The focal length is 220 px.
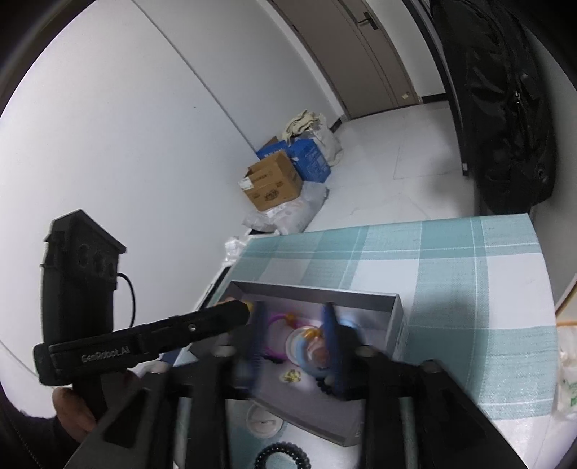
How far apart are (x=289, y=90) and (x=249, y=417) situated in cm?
198.1

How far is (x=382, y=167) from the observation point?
111.6cm

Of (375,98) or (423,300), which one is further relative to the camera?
(375,98)

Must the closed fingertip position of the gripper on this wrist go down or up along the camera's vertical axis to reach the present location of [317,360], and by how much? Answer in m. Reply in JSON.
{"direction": "down", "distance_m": 0.055}

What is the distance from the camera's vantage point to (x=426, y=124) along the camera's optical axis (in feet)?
3.97

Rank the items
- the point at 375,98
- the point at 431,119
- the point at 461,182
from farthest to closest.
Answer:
the point at 375,98 > the point at 431,119 > the point at 461,182

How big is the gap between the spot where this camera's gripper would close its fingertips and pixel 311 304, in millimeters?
57

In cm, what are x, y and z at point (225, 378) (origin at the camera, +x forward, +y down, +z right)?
(6.9, 4.6, -2.5)

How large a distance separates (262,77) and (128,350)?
178.8 centimetres

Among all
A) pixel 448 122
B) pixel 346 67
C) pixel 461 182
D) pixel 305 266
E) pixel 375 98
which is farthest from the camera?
pixel 375 98

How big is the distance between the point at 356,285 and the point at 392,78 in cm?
226.1

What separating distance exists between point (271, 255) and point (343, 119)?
7.683 feet

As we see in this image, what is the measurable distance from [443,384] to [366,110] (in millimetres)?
2476

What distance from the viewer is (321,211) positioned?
44.30 inches

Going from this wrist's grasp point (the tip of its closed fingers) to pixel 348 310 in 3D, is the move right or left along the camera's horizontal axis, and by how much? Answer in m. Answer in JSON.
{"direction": "right", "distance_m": 0.041}

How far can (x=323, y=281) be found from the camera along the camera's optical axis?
0.816 ft

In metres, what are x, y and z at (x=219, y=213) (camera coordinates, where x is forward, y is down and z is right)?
(1.085, -0.193, -0.382)

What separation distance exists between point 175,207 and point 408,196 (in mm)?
1045

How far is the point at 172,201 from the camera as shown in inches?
35.16

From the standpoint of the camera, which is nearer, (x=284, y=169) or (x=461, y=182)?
(x=461, y=182)

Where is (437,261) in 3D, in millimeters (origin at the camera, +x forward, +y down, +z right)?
(181, 10, 137)

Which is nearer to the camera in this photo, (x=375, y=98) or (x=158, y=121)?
(x=158, y=121)

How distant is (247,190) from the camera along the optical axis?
1098mm

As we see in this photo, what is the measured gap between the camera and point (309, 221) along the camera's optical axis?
1096 millimetres

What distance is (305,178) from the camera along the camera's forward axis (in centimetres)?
122.0

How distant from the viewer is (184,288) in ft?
3.11

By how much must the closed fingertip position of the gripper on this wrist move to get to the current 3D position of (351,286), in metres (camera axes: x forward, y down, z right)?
(0.093, 0.000, 0.058)
